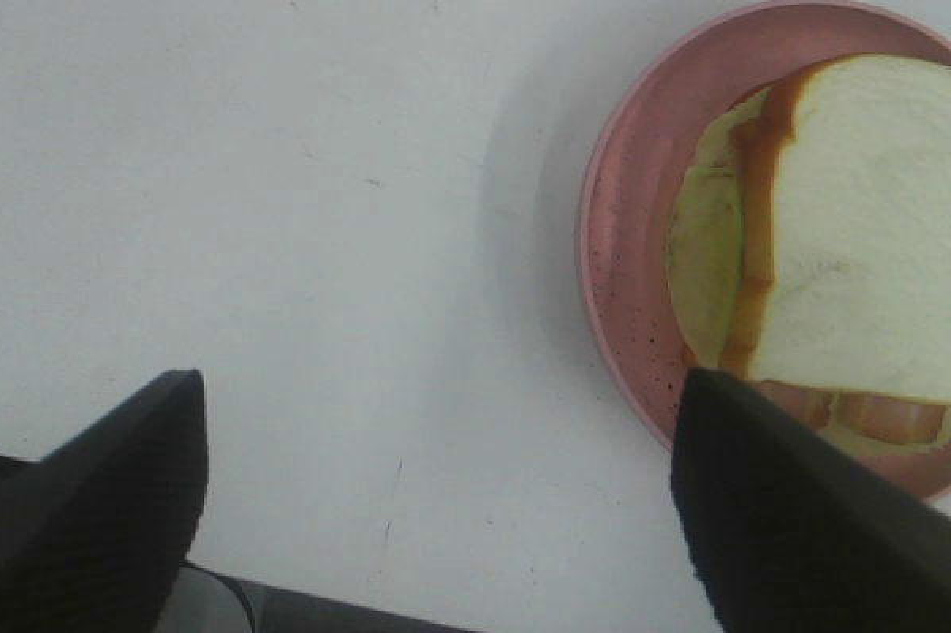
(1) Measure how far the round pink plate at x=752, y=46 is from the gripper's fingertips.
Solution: 27.0 cm
